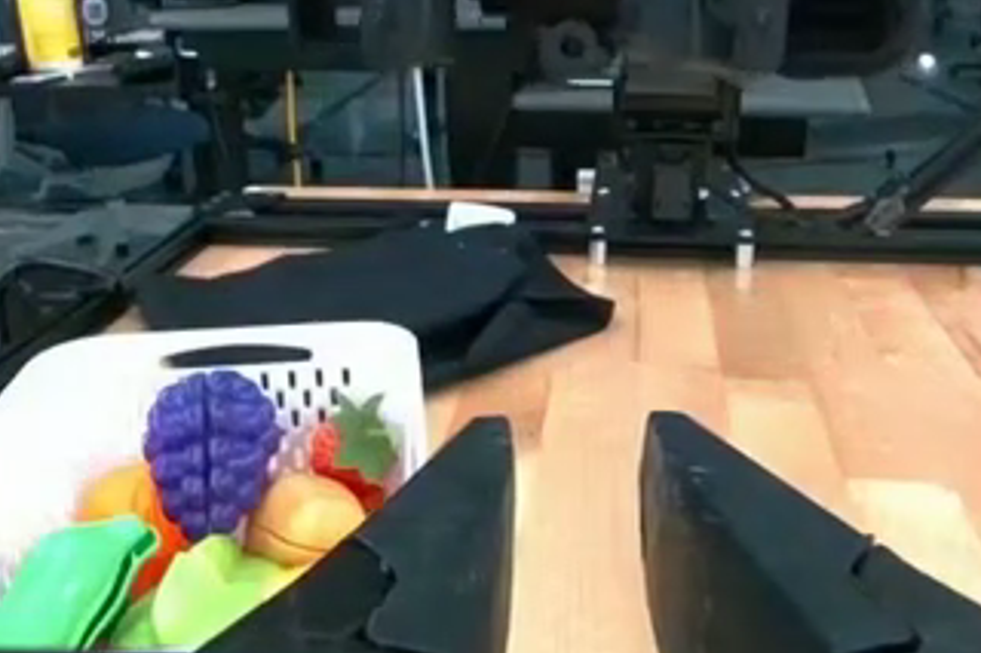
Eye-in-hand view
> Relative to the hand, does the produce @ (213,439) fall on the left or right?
Confirmed: left.
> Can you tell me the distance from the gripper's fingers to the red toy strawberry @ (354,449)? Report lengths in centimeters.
Around 29.2 cm to the red toy strawberry @ (354,449).
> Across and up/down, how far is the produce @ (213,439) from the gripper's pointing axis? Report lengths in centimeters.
To center the produce @ (213,439) on the tool axis, the gripper moves 11.4 cm left and 12.3 cm down.
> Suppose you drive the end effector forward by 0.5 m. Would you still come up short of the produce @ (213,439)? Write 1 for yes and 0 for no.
0
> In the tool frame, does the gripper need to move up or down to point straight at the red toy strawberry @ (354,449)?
To aim directly at the red toy strawberry @ (354,449), the end effector must shift, in its own frame, down.
